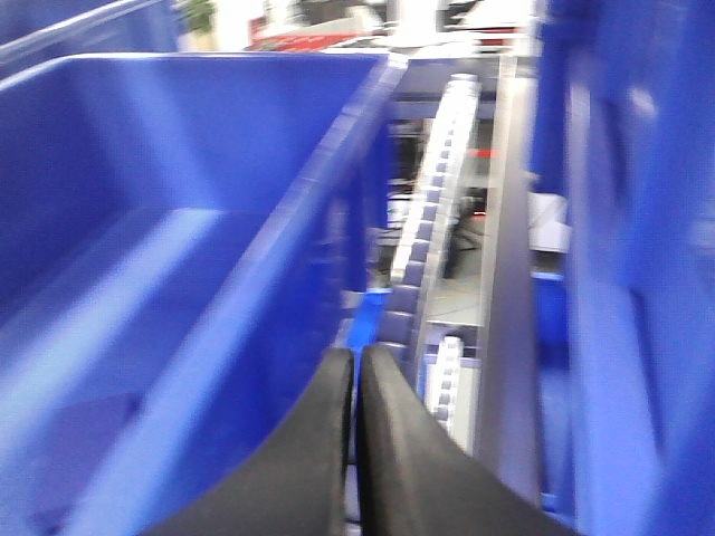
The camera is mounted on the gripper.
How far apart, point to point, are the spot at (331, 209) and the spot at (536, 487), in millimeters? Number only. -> 189
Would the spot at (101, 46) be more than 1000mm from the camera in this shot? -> no
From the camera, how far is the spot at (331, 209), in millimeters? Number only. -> 299
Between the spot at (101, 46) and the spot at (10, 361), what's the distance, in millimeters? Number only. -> 518
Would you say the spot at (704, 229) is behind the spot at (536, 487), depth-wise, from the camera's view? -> no
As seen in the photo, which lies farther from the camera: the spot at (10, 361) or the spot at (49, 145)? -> spot at (49, 145)
